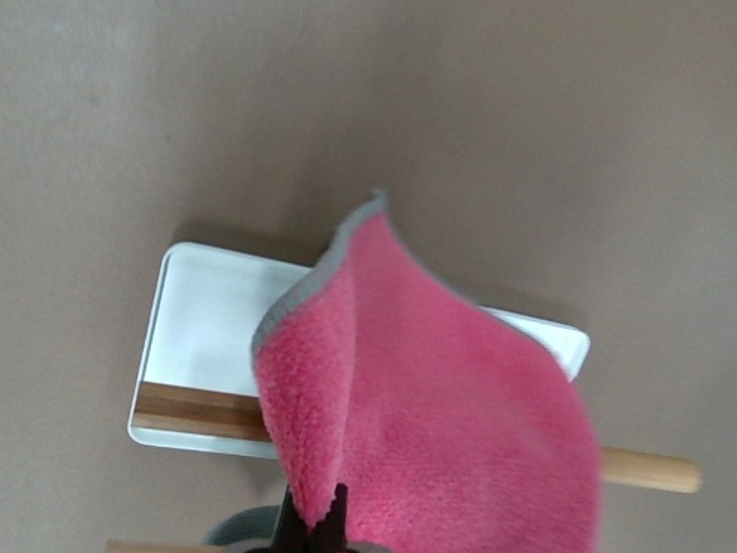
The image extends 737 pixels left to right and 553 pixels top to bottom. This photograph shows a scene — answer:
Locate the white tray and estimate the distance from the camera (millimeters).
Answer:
[205,322], 273 millimeters

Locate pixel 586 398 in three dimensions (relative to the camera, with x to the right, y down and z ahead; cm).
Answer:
(13.5, 7.6, 36.0)

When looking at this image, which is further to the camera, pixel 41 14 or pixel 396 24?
pixel 396 24

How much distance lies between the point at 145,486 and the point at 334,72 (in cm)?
22.8

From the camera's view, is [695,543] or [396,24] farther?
[695,543]

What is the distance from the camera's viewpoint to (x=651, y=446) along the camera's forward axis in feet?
1.276

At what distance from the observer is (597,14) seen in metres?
0.285

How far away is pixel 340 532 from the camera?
0.132 meters

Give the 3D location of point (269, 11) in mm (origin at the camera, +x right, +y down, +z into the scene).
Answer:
(-41, -111, 244)

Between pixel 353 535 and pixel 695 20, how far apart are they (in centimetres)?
29.8

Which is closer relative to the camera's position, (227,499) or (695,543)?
(227,499)

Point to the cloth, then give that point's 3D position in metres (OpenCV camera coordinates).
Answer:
(450, 413), at (0.029, 0.048, 0.203)

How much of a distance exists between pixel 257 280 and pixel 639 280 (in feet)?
0.726

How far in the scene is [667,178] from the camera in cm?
32.5

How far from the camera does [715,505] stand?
1.402 ft

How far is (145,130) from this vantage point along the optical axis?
0.804 ft

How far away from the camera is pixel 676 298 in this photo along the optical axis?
0.355m

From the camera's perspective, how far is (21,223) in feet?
0.794

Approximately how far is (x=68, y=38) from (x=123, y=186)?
0.060 meters
